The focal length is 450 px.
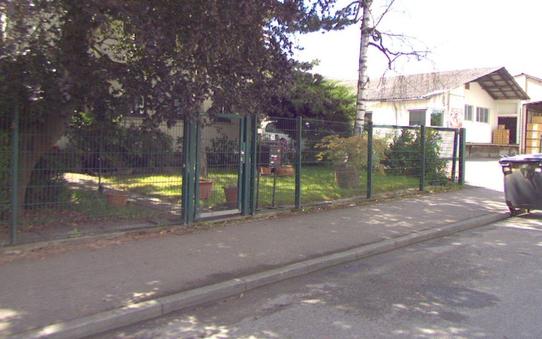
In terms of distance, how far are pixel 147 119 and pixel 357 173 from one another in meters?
6.40

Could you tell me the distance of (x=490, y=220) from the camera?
930 centimetres

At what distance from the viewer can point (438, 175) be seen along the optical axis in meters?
13.9

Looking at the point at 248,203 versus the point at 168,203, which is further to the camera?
the point at 168,203

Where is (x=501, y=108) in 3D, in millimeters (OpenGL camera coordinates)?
(20076, 5282, -41431)

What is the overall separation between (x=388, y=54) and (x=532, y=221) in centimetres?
627

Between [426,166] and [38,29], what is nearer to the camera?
[38,29]

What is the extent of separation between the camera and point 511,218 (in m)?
9.67

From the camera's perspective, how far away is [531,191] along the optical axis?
32.5 feet

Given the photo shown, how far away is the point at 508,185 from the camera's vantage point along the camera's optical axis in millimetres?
10251

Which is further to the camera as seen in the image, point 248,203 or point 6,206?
point 248,203

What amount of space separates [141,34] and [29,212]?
10.2ft

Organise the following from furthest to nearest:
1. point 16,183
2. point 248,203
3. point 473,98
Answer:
point 473,98, point 248,203, point 16,183

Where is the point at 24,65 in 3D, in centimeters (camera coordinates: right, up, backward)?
(-306, 123, -518)

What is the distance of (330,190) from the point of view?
10.6 m

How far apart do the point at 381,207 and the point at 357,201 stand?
697 millimetres

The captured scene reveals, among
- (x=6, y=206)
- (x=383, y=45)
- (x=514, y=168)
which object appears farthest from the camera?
(x=383, y=45)

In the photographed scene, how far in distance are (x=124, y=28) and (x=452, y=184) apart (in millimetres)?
11169

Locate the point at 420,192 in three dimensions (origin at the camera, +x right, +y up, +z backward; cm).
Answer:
(375, -54, -1187)

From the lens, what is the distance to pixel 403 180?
509 inches

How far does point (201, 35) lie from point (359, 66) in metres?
9.06

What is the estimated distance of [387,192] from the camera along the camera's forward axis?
1105 cm

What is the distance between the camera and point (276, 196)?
30.3ft
